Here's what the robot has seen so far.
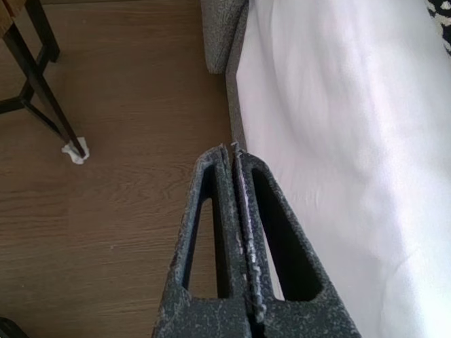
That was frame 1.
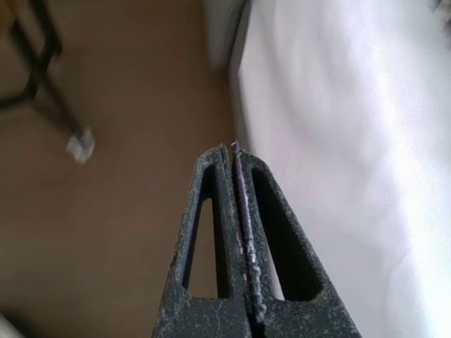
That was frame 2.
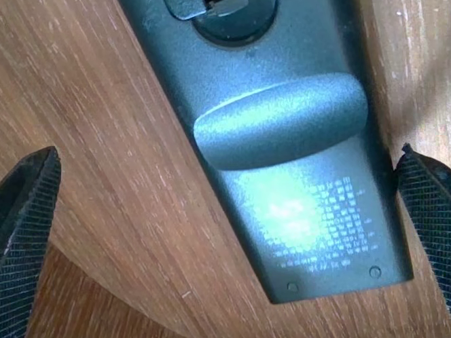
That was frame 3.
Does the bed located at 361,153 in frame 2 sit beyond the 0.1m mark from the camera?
Yes.

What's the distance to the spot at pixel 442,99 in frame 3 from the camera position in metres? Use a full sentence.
Along the camera's viewing axis, the spot at pixel 442,99 in frame 3 is 0.132m out.

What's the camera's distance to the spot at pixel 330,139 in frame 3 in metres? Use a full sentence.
The distance from the camera to the spot at pixel 330,139 in frame 3 is 0.111m.

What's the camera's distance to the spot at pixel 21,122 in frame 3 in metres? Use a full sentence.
The distance from the camera to the spot at pixel 21,122 in frame 3 is 0.143m.

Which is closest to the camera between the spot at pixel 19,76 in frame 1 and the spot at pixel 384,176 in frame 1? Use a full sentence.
Comparing the spot at pixel 19,76 in frame 1 and the spot at pixel 384,176 in frame 1, the smaller distance from the camera belongs to the spot at pixel 384,176 in frame 1.

